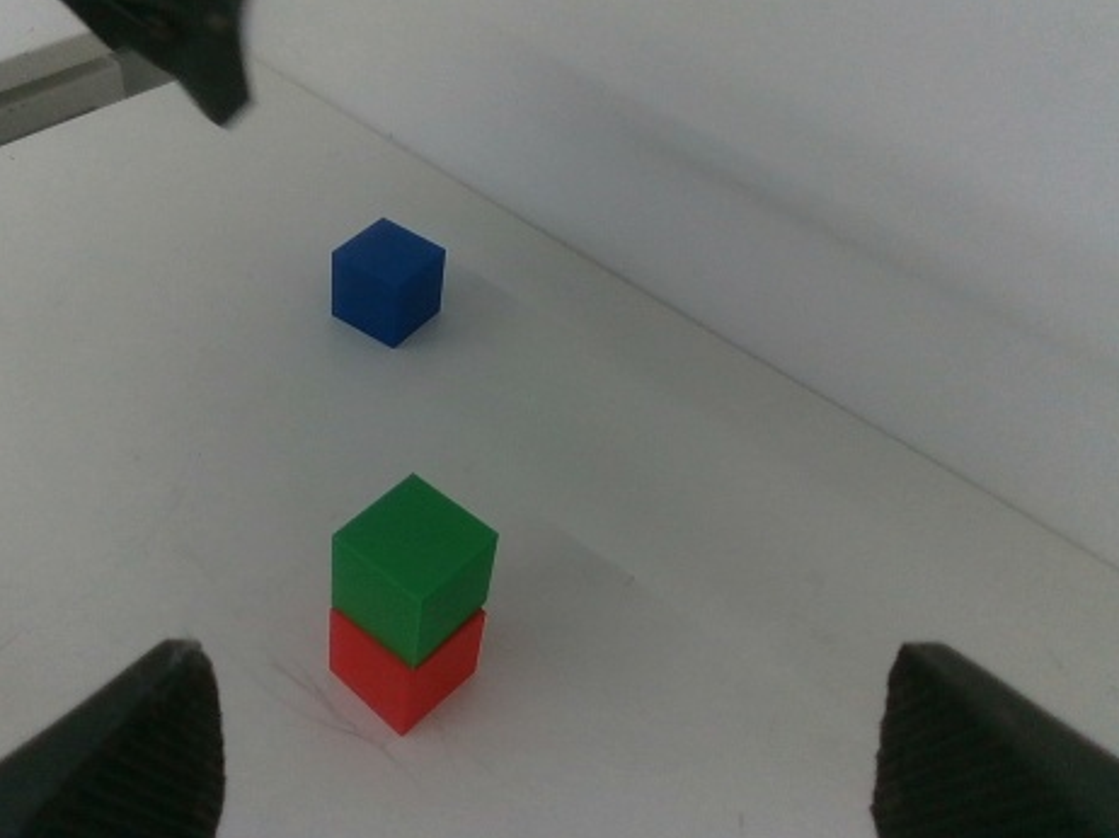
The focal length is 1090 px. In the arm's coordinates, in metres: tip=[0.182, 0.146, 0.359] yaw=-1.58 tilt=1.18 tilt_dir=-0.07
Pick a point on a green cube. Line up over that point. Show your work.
Green cube: pixel (415, 548)
Going straight down, the gripper lands: below the picture
Error right in the picture ≈ -0.009 m
Error up in the picture ≈ 0.228 m
Picture right, in the arm's axes = (cos(yaw), sin(yaw)) = (cos(-1.58), sin(-1.58)) = (-0.009, -1.000)
Picture up, in the arm's axes = (-sin(yaw), cos(yaw)) = (1.000, -0.009)
Move = error right × picture right + error up × picture up = -0.009 × (-0.009, -1.000) + 0.228 × (1.000, -0.009) = (0.228, 0.007) m
New position = tip + move = (0.182, 0.146) + (0.228, 0.007) = (0.410, 0.153) m
Distance to move = √(0.228² + 0.007²) = 0.228 m
Lined up before the move (within 0.02 m)? 0.228 ≥ 0.02, so no
